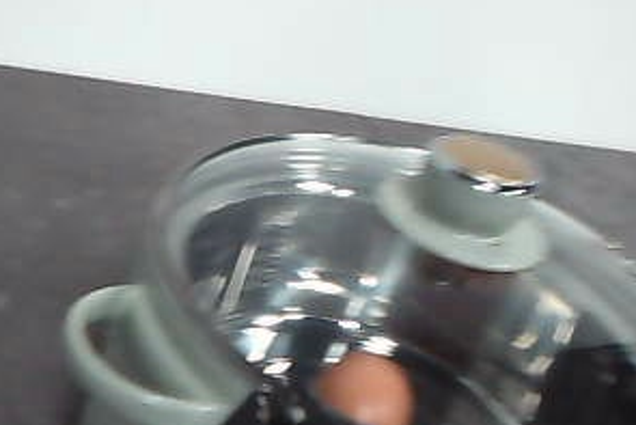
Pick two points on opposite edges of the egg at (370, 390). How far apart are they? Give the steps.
Physical size ≈ 4.1 cm
Opposite edges: (321, 371), (411, 407)
Apparent size = √((411 - 321)² + (407 - 371)²) = 97 px
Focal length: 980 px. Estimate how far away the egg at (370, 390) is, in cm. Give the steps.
Distance from the camera = focal length · physical size / apparent size = 980 · 4.1 / 97 = 41.4 cm
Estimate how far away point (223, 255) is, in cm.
44.7
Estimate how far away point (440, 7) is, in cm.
93.3
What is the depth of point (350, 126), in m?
0.934
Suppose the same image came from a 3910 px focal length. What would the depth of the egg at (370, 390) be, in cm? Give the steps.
Distance from the camera = focal length · physical size / apparent size = 3910 · 4.1 / 97 = 165.3 cm
